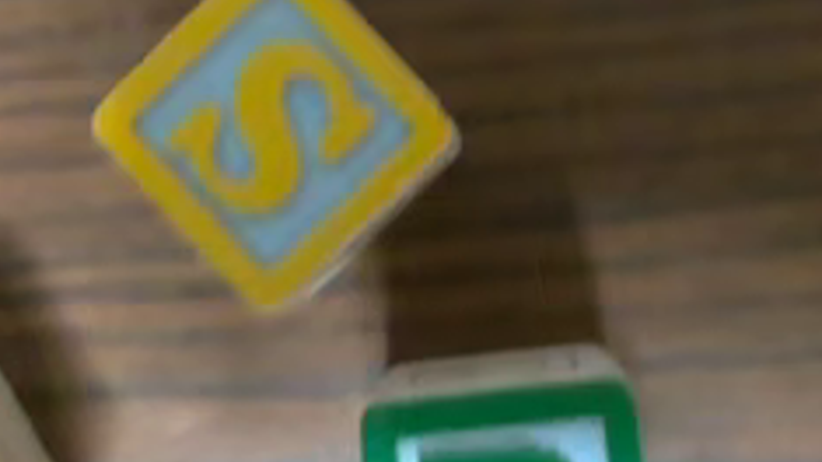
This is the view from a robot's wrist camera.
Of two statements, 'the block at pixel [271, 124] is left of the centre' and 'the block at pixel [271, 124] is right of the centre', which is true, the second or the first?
The first.
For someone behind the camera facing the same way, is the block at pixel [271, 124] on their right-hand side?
No.
